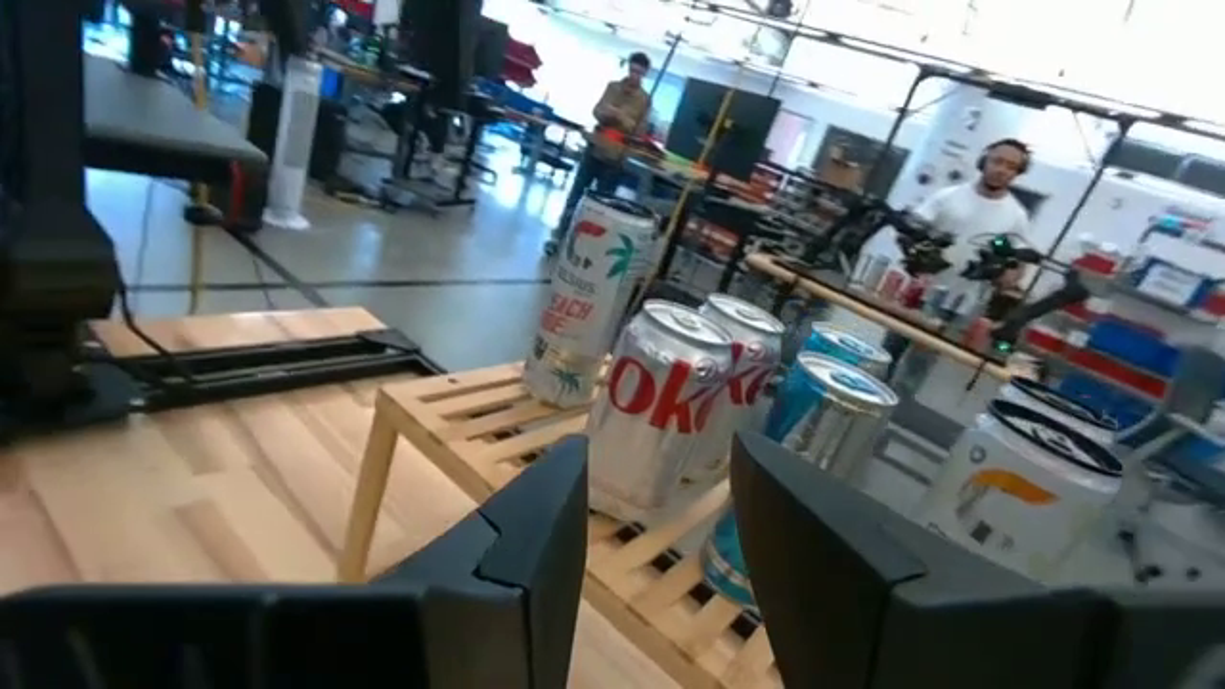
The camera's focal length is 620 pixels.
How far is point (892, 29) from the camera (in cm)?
460.7
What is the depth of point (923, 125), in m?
4.380
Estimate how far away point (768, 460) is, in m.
0.091
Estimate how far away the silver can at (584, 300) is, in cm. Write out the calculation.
Real span ≈ 15.6 cm
Edges: (548, 403), (620, 201)
Span in pixels = √((620 - 548)² + (403 - 201)²) = 214 px
Depth = focal length × real span / span in pixels = 620 × 15.6 / 214 = 45.2 cm
